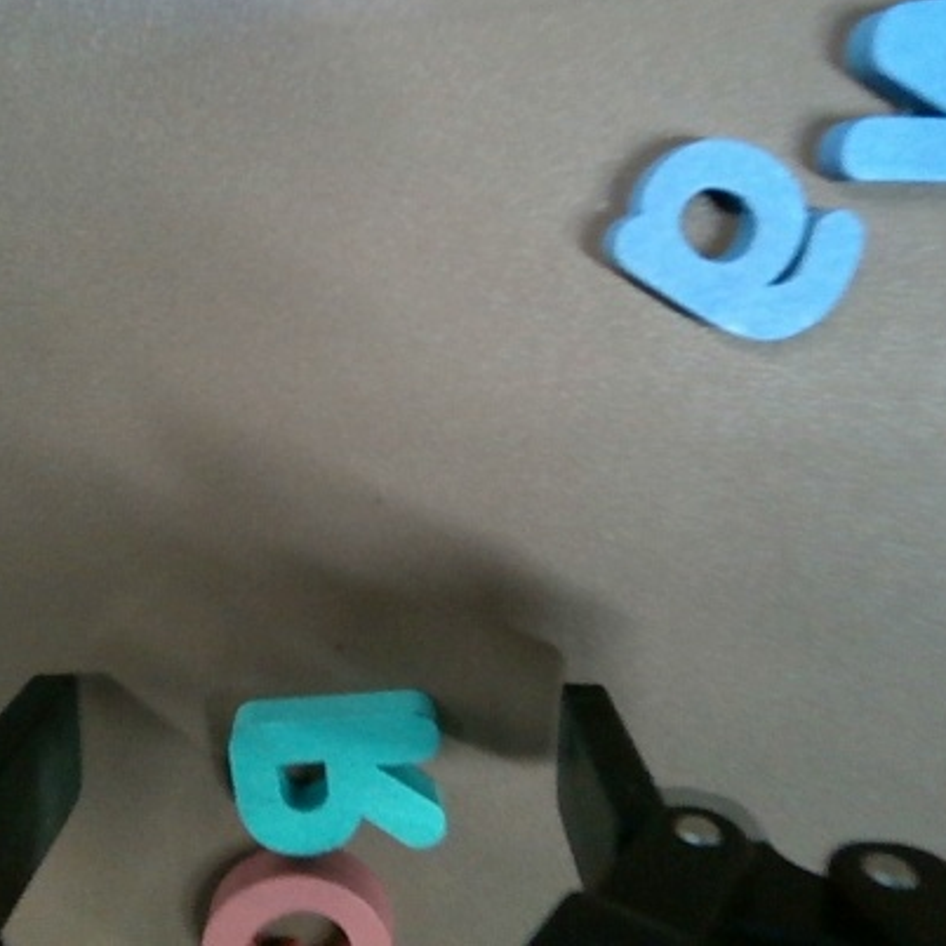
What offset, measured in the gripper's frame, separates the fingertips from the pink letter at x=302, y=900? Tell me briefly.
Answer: Roughly 2 mm to the left, 22 mm down and 15 mm back.
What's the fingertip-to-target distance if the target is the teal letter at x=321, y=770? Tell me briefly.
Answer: The gap is 13 mm.
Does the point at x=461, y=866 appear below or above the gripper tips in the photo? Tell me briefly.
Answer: The point at x=461, y=866 appears below the gripper tips in the photo.
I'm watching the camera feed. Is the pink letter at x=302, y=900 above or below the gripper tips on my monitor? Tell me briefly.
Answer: The pink letter at x=302, y=900 appears below the gripper tips in the shot.
